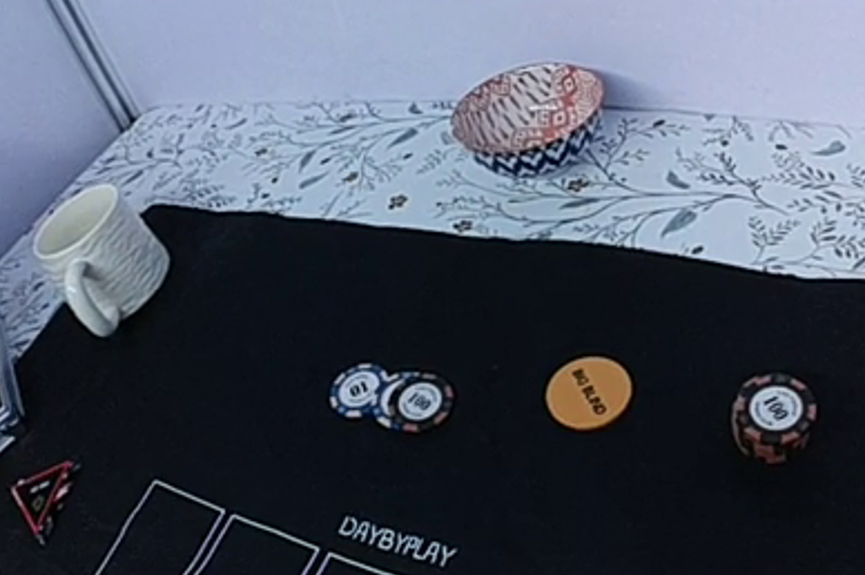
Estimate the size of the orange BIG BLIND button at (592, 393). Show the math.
Real size ≈ 4.8 cm
Opposite edges: (547, 393), (632, 393)
Apparent size = 632 − 547 = 85 px
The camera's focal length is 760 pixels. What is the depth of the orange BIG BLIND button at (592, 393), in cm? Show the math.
Distance = focal length × real size / apparent size = 760 × 4.8 / 85 = 42.9 cm
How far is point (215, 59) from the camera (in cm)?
77.3
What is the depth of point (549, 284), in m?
0.491
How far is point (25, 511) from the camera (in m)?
0.434
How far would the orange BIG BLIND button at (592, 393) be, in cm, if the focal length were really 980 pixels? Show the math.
Distance = focal length × real size / apparent size = 980 × 4.8 / 85 = 55.3 cm
